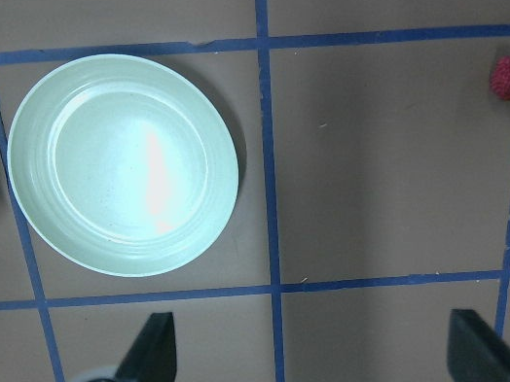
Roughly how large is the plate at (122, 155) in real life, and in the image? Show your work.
Actual size ≈ 19.9 cm
Opposite edges: (38, 82), (205, 249)
Size in the image = √((205 - 38)² + (249 - 82)²) = 236 px
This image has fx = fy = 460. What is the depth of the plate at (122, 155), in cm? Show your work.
Distance from the camera = focal length × actual size / size in the image = 460 × 19.9 / 236 = 38.8 cm
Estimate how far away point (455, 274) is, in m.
0.47
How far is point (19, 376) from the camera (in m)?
0.49
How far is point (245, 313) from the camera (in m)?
0.48
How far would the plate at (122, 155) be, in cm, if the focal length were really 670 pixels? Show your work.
Distance from the camera = focal length × actual size / size in the image = 670 × 19.9 / 236 = 56.5 cm
